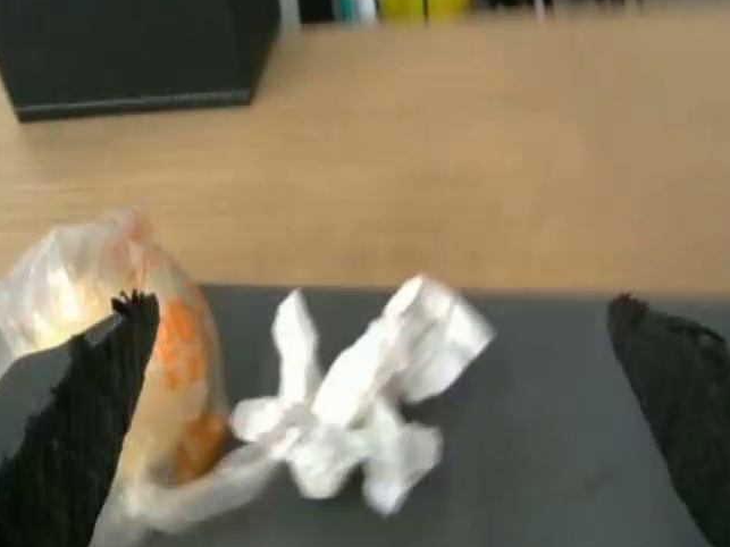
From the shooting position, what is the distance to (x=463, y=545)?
0.22 m

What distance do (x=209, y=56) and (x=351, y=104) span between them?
109 mm

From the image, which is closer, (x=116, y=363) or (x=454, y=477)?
(x=116, y=363)

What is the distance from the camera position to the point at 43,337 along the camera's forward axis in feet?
0.69

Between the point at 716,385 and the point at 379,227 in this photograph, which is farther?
the point at 379,227

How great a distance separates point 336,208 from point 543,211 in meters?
0.12

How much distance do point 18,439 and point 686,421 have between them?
0.367 ft

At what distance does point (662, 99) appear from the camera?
0.40 metres

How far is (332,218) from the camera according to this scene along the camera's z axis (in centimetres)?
34.7

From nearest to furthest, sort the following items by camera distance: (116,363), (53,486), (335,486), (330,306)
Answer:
(53,486), (116,363), (335,486), (330,306)

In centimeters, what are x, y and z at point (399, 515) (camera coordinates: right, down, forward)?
(1.4, 7.6, 22.7)

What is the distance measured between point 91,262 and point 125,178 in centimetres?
18.6

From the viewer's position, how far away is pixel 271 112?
1.395 feet

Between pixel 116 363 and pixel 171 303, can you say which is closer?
pixel 116 363

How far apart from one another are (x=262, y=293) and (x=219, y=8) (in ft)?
0.59

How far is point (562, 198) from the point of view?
1.130 ft

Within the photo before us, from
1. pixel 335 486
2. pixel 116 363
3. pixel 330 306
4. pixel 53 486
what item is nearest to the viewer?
pixel 53 486

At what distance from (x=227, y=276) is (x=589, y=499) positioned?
207 millimetres

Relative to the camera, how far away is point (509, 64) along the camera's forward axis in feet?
1.47

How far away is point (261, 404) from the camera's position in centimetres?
22.0

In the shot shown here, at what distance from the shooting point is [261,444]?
0.21 m

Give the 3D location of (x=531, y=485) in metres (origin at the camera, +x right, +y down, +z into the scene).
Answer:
(0.070, 0.067, 0.231)

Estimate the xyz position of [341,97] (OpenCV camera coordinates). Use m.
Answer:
(-0.019, -0.102, 0.432)
